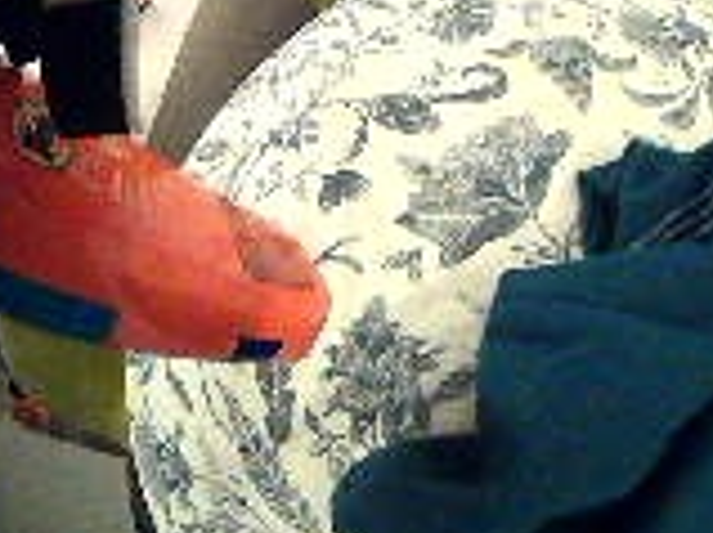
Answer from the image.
Query: depth from camera for the surface at <535, 217>
Give it in inches. Roughly is fine. Reply in plain English.
Result: Estimated at 7 inches.
Query: What's the distance from my viewpoint to the surface at <589, 454> (inches)? Roughly is fine. Reply in plain English.
Result: Maybe 3 inches.
Query: Please report the distance between the lens and the surface at <401, 288>. Give it in inches. Roughly is fine. Reply in plain English.
Result: I'd say 8 inches.
Query: What distance separates the surface at <688, 324> from the camera (inches)? Roughly is fine. Reply in plain English.
Result: The depth is 3 inches.
Query: The surface at <513, 369> or the surface at <423, 132>: which one is farther away from the camera? Reply in plain English.
Result: Farther: the surface at <423, 132>
